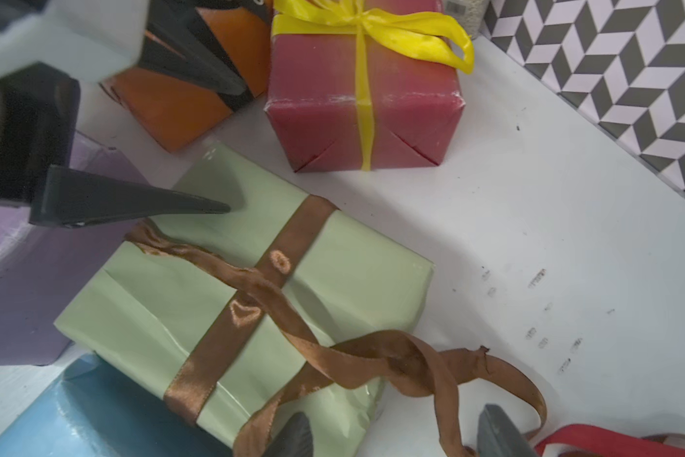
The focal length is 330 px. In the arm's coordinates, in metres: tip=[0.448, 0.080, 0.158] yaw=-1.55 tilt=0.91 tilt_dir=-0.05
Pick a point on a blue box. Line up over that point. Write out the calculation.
Blue box: pixel (58, 443)
Spot straight below the gripper: (354, 417)
Error right in the picture ≈ -0.134 m
Error up in the picture ≈ -0.011 m
Picture right, in the arm's axes = (cos(yaw), sin(yaw)) = (cos(-1.55), sin(-1.55)) = (0.021, -1.000)
Picture up, in the arm's axes = (-sin(yaw), cos(yaw)) = (1.000, 0.021)
Move = error right × picture right + error up × picture up = -0.134 × (0.021, -1.000) + (-0.011) × (1.000, 0.021) = (-0.014, 0.134) m
Goal = tip + move = (0.448, 0.080) + (-0.014, 0.134) = (0.434, 0.214) m
Length of the move = √((-0.014)² + 0.134²) = 0.135 m
Lined up before the move (within 0.02 m)? 0.135 ≥ 0.02, so no
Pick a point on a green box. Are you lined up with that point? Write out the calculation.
Green box: pixel (165, 291)
Spot straight below the gripper: (354, 417)
Error right in the picture ≈ -0.109 m
Error up in the picture ≈ 0.058 m
Picture right, in the arm's axes = (cos(yaw), sin(yaw)) = (cos(-1.55), sin(-1.55)) = (0.021, -1.000)
Picture up, in the arm's axes = (-sin(yaw), cos(yaw)) = (1.000, 0.021)
Move = error right × picture right + error up × picture up = -0.109 × (0.021, -1.000) + 0.058 × (1.000, 0.021) = (0.056, 0.110) m
Goal = tip + move = (0.448, 0.080) + (0.056, 0.110) = (0.504, 0.190) m
Length of the move = √(0.056² + 0.110²) = 0.123 m
Lined up (within 0.02 m)? 0.123 ≥ 0.02, so no
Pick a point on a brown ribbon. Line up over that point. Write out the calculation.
Brown ribbon: pixel (267, 291)
Spot straight below the gripper: (354, 417)
Error right in the picture ≈ -0.051 m
Error up in the picture ≈ 0.058 m
Picture right, in the arm's axes = (cos(yaw), sin(yaw)) = (cos(-1.55), sin(-1.55)) = (0.021, -1.000)
Picture up, in the arm's axes = (-sin(yaw), cos(yaw)) = (1.000, 0.021)
Move = error right × picture right + error up × picture up = -0.051 × (0.021, -1.000) + 0.058 × (1.000, 0.021) = (0.057, 0.052) m
Goal = tip + move = (0.448, 0.080) + (0.057, 0.052) = (0.505, 0.132) m
Length of the move = √(0.057² + 0.052²) = 0.077 m
Lined up before the move (within 0.02 m)? 0.077 ≥ 0.02, so no
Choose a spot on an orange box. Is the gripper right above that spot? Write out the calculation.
Orange box: pixel (176, 107)
Spot straight below the gripper: (354, 417)
Error right in the picture ≈ -0.152 m
Error up in the picture ≈ 0.210 m
Picture right, in the arm's axes = (cos(yaw), sin(yaw)) = (cos(-1.55), sin(-1.55)) = (0.021, -1.000)
Picture up, in the arm's axes = (-sin(yaw), cos(yaw)) = (1.000, 0.021)
Move = error right × picture right + error up × picture up = -0.152 × (0.021, -1.000) + 0.210 × (1.000, 0.021) = (0.207, 0.156) m
Goal = tip + move = (0.448, 0.080) + (0.207, 0.156) = (0.655, 0.236) m
Length of the move = √(0.207² + 0.156²) = 0.259 m
Lined up (within 0.02 m)? 0.259 ≥ 0.02, so no
